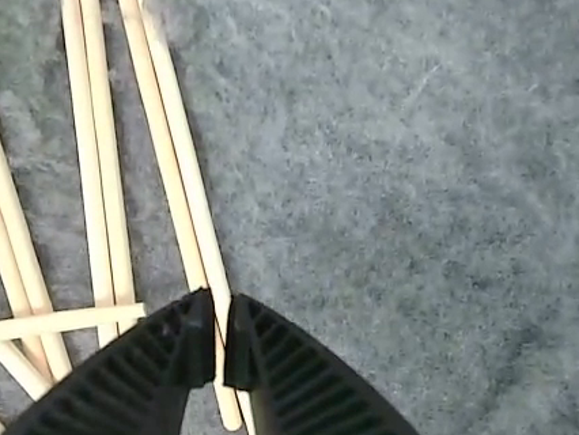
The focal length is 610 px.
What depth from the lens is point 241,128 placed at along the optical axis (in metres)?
0.187

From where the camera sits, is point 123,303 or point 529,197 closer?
point 123,303

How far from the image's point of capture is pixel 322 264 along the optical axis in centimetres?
18.9

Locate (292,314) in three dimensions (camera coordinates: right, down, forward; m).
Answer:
(0.001, 0.030, 0.188)

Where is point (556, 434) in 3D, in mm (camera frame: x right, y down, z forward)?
(82, 67, 194)

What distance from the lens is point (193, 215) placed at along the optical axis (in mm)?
181

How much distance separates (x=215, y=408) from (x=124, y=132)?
8.7 centimetres

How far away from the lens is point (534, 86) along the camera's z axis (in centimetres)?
19.9

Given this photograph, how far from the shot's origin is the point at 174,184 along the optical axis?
0.596 feet

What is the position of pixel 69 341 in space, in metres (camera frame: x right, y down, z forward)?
(-0.065, 0.037, 0.178)

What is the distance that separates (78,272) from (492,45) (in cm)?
14.7

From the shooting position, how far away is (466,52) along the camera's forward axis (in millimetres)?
197

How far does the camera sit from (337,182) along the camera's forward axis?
19.1 cm

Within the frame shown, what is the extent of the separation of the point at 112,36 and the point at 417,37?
9.5cm

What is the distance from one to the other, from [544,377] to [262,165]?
109mm

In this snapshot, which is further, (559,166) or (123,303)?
(559,166)

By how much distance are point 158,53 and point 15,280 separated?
79mm

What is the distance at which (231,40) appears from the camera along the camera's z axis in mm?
189

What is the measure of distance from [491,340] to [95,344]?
0.121 m

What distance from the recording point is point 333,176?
0.191m
